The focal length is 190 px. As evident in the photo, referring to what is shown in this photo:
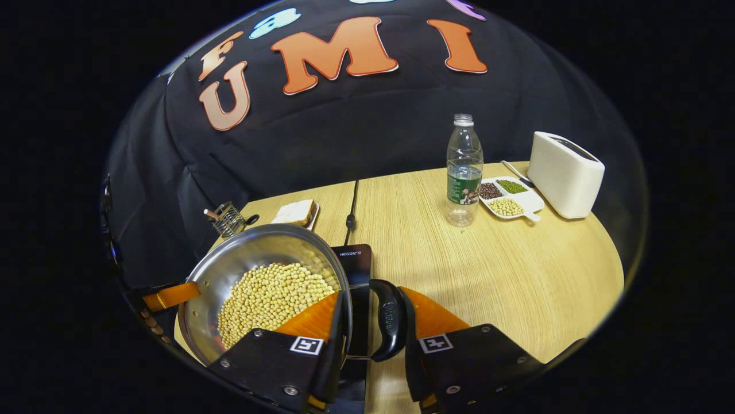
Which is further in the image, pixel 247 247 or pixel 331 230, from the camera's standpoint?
pixel 331 230

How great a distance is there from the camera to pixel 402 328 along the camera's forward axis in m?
0.088

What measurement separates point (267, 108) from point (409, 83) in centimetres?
47.2

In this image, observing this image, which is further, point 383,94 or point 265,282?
point 383,94

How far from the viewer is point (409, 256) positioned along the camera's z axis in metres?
0.297

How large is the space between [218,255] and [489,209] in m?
0.511

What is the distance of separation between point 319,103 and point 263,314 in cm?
60.2

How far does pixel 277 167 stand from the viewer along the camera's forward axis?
2.002 feet

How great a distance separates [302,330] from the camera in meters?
0.077

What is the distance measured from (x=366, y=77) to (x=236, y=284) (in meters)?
0.640

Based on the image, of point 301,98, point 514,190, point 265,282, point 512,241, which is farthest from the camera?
point 301,98

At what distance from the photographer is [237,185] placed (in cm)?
67.1

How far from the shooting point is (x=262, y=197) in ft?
2.318

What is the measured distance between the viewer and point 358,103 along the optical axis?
468 mm

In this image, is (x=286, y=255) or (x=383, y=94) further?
(x=383, y=94)

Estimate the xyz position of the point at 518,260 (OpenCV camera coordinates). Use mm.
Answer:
(249, 92, 221)

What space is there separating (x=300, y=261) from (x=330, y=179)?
469mm

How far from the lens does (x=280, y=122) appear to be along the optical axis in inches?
19.61

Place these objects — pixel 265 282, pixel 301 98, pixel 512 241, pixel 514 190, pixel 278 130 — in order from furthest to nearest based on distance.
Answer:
1. pixel 278 130
2. pixel 301 98
3. pixel 514 190
4. pixel 512 241
5. pixel 265 282

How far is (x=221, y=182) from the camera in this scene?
0.659 m

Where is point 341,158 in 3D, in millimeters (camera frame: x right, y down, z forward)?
(-90, -203, 590)

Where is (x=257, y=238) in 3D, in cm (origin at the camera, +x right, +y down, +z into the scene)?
(-15.3, 4.2, 22.0)

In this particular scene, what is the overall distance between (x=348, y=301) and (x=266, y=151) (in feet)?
2.163
